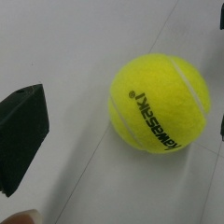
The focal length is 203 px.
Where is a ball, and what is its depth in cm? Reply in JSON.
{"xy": [158, 109], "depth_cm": 10.8}
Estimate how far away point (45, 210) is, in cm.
13.2
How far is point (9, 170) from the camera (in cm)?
6.9
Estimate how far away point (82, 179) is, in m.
0.143
